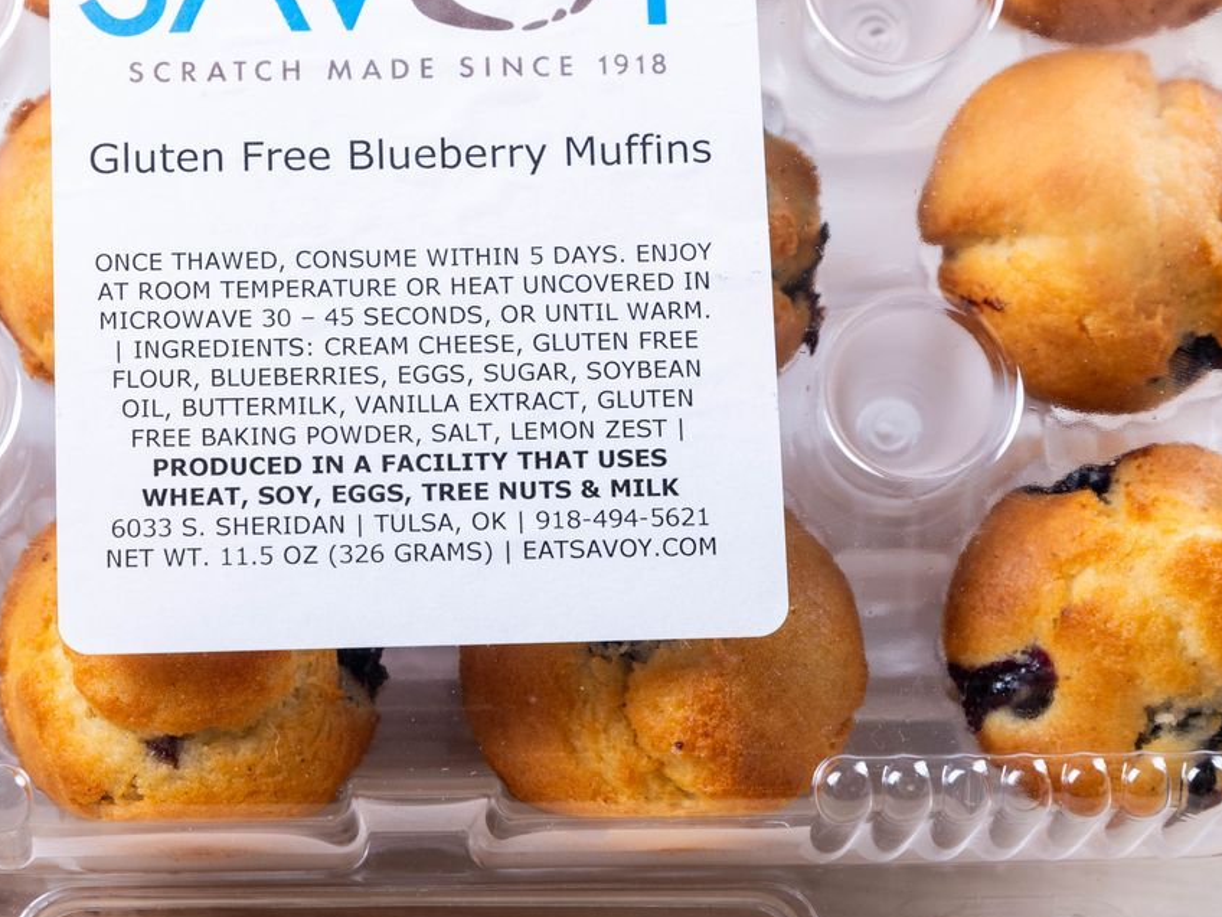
Looking through the camera, the clear plastic clamshell container at 418,811 is about 383 mm away.
The white label at 414,232 is at a depth of 364 mm.
A string stretched from the golden brown muffin top at 1143,614 to the mini muffin at 676,708 would measure 57 mm.
From the clear plastic clamshell container at 418,811 to the white label at 414,232 it is 75 mm.
